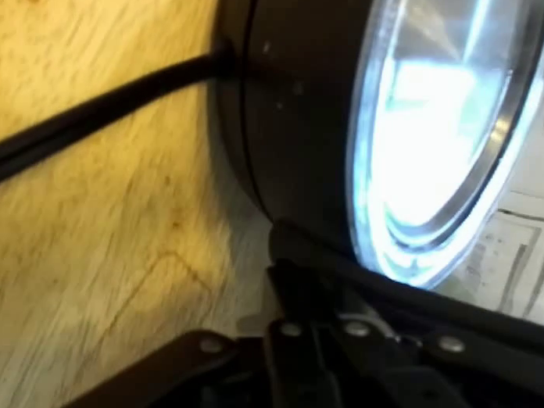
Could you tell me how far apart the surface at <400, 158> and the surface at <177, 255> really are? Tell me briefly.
About 0.08 meters.
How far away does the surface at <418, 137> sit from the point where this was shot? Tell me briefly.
The camera is 0.19 meters from the surface at <418, 137>.
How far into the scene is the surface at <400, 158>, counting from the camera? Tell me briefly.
Around 0.18 meters.
